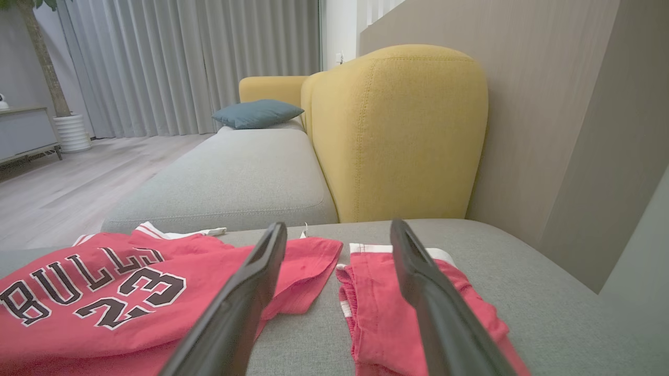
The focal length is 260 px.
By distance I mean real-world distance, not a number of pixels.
Straight-line distance, the spot at <240, 248> to the spot at <398, 308>: 21.7 cm.
Straight-line distance, the spot at <157, 164> to the spot at <73, 129>: 133.8 cm.
Straight-line distance, the spot at <251, 316> to the spot at <216, 277>: 25.9 cm.
Comparing the spot at <428, 302> with the spot at <240, 248>, the object at greater depth is the spot at <240, 248>.
